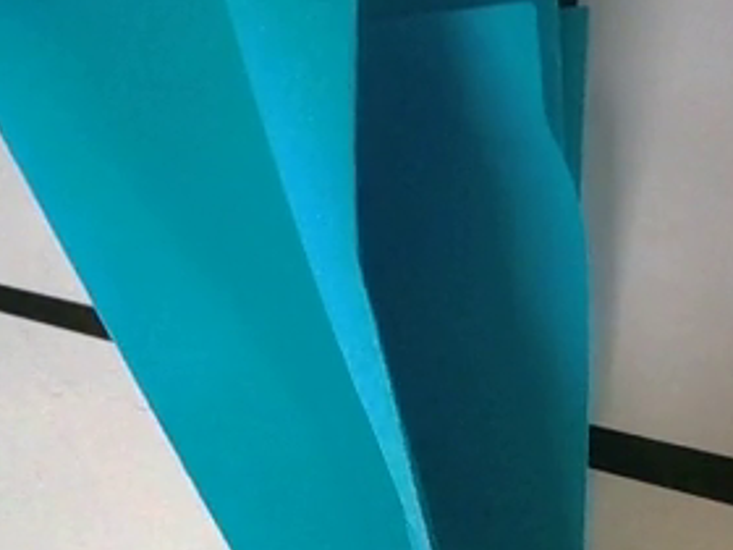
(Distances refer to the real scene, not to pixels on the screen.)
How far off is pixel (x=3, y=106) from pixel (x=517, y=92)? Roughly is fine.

roughly 3 inches

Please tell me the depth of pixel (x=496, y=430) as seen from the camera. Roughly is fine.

roughly 4 inches

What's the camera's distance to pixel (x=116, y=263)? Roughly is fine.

roughly 5 inches

